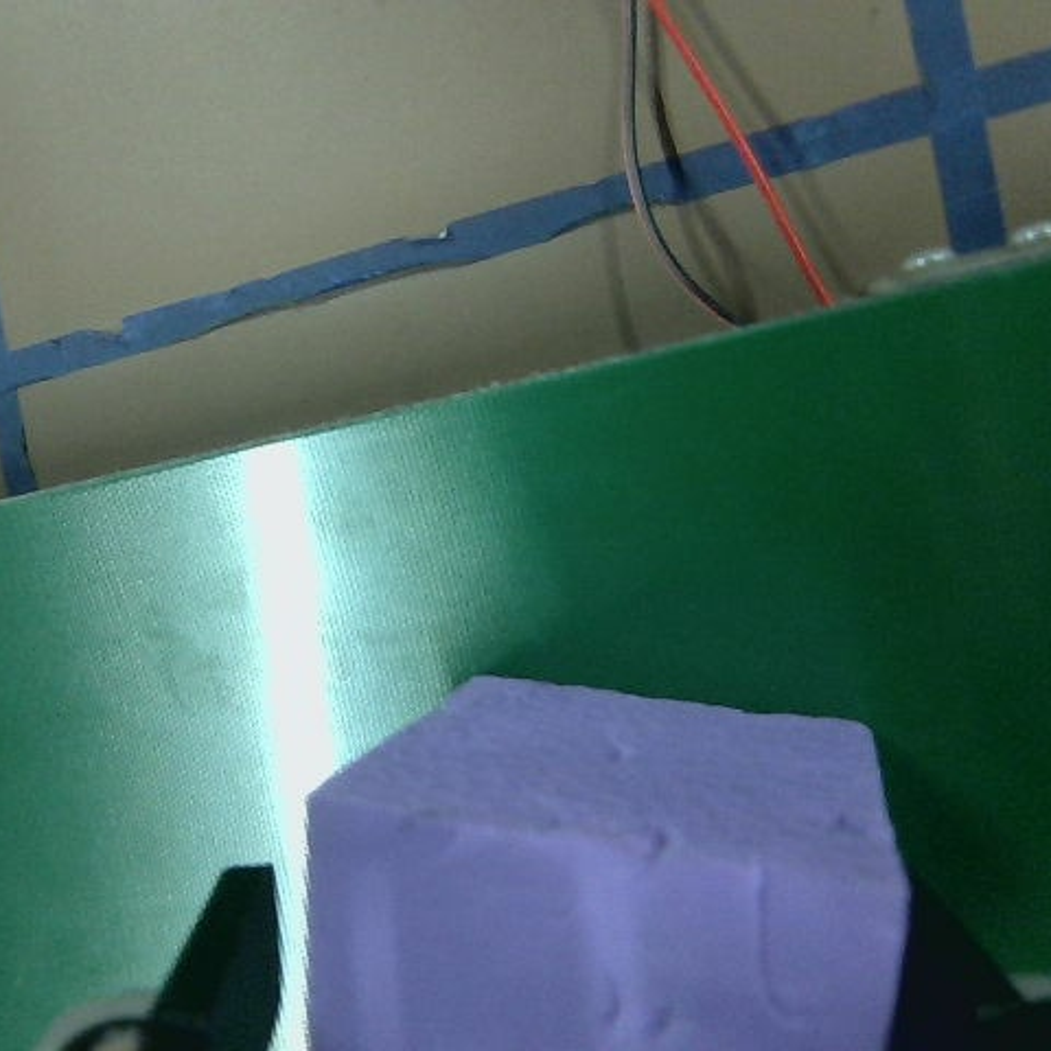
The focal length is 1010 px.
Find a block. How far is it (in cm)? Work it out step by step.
Pixel: (614, 876)
Edge pixels: (307, 863), (903, 863)
Size in pixels = 903 - 307 = 596 px
Real size ≈ 6.6 cm
Depth = focal length * real size / size in pixels = 1010 * 6.6 / 596 = 11.2 cm
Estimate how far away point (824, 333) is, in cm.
14.5
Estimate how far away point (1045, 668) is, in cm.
14.1
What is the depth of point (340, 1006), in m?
0.12
